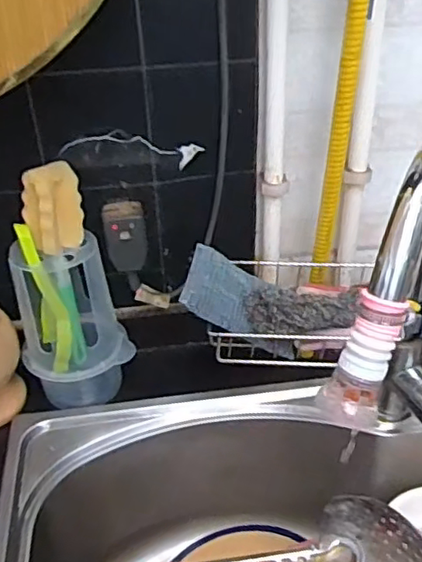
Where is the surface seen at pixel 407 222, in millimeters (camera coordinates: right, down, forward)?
(116, -34, 366)

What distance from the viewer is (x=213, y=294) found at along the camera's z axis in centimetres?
55.9

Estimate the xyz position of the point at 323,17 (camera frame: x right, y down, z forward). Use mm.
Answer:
(105, -244, 591)

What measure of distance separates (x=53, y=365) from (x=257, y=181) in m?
0.288

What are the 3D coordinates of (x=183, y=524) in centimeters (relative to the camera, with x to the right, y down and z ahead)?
(-3.2, 28.7, 70.7)

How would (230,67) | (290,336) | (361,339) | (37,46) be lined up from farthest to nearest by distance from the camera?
(230,67), (290,336), (37,46), (361,339)

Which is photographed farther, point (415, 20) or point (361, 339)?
point (415, 20)

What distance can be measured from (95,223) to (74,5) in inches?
8.70

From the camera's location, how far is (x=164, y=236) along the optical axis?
0.690 meters

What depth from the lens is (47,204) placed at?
575 millimetres

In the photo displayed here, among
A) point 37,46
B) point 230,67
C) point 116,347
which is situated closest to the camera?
point 37,46

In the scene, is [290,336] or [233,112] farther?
[233,112]

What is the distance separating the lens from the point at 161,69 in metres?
0.600

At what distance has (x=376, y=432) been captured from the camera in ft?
2.221

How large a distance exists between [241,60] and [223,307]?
9.32 inches

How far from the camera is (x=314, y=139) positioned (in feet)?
2.170

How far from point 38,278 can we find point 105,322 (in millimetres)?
95

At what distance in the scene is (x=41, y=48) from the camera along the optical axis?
480 mm

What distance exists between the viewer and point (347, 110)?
574 millimetres

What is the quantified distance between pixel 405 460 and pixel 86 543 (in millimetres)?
364

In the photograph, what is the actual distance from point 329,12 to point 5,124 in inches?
14.45

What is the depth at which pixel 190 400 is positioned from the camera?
2.295 ft

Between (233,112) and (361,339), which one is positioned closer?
(361,339)
